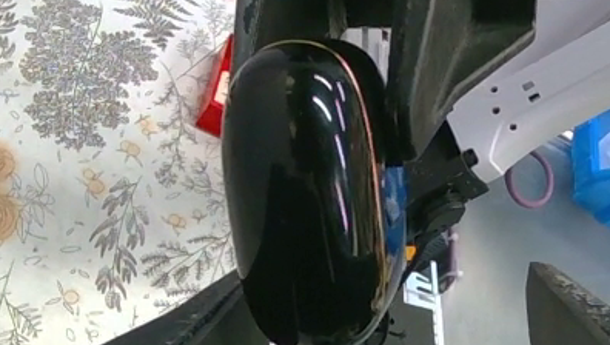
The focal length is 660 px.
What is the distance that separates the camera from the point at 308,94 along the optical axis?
9.8 cm

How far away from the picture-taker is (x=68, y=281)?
0.46 metres

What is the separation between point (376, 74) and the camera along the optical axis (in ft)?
0.38

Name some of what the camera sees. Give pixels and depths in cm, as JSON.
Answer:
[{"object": "black case", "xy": [310, 194], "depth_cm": 9.7}]

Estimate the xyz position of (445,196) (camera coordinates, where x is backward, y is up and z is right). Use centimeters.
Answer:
(-50.3, -1.9, 11.0)

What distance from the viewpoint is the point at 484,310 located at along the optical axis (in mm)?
637

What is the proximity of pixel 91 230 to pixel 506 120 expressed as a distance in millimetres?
308

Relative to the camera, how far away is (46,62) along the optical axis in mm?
547

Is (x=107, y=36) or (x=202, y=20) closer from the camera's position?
(x=107, y=36)

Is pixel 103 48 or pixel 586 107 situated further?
pixel 103 48

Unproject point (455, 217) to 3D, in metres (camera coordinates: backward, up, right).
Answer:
(-0.519, -0.036, 0.121)

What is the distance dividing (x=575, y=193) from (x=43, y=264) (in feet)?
2.12

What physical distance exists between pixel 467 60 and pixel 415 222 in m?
0.39

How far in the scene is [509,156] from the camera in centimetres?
49.4

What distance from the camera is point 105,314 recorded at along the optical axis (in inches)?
17.97

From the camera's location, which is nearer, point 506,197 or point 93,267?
point 93,267

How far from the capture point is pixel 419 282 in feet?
2.01

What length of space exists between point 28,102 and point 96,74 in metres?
0.06
